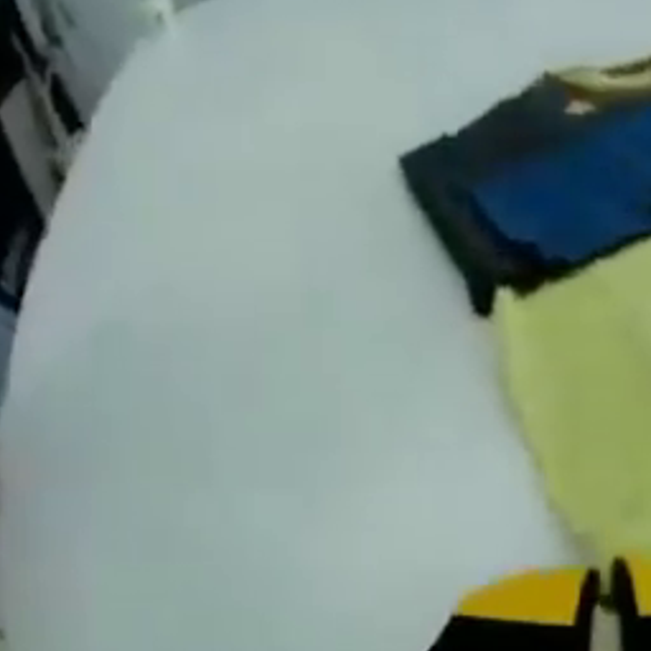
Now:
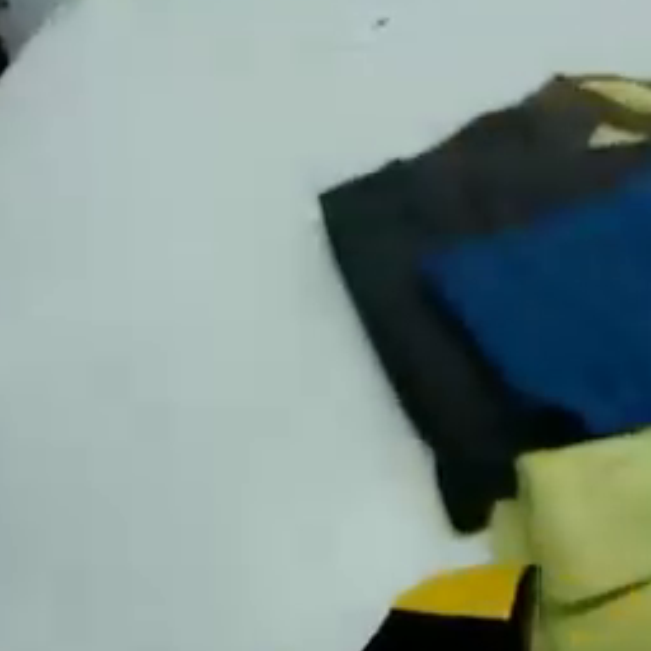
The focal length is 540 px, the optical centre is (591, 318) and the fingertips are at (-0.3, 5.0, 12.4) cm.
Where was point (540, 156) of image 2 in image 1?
[533, 123]
